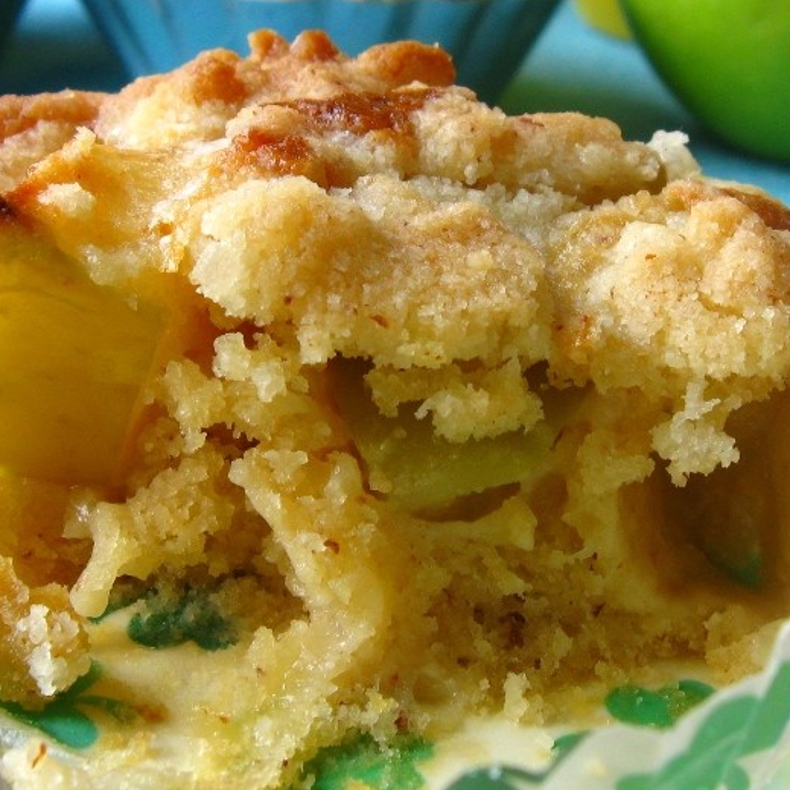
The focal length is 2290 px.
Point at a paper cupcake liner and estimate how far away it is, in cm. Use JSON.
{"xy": [352, 23], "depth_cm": 26.0}
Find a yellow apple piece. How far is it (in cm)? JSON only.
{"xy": [37, 356], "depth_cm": 16.7}
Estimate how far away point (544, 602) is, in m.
0.179
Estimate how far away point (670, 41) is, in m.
0.271
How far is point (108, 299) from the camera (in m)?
0.167
